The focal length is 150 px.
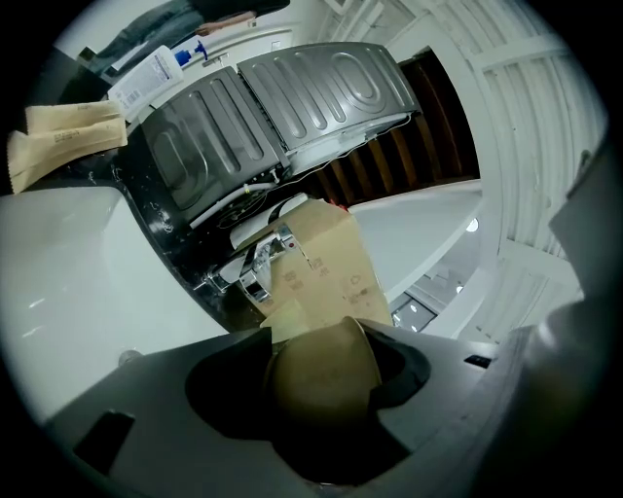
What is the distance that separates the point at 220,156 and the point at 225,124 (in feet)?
0.39

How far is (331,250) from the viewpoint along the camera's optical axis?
34.8 centimetres

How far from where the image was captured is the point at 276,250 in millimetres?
250

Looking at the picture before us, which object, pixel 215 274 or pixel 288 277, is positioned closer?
pixel 215 274

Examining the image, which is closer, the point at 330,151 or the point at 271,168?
the point at 271,168

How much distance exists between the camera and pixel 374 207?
1.87 meters

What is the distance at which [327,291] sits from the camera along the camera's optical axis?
1.267ft

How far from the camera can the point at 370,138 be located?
3.049 ft

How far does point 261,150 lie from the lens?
0.45m

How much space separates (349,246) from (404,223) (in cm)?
117.1

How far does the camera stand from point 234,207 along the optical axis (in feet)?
2.08

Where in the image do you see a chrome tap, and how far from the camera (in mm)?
[255,275], 150 mm

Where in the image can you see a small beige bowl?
(323, 368)

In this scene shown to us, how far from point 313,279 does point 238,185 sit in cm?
41.7

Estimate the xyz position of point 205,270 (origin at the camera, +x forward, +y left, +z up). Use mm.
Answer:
(228, 188, -42)

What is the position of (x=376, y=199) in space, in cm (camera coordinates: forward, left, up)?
(175.6, -83.4, 61.3)

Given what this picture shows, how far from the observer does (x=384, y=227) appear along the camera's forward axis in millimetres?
1336

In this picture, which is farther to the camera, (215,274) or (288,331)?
(288,331)

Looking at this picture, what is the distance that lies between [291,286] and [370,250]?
0.94m
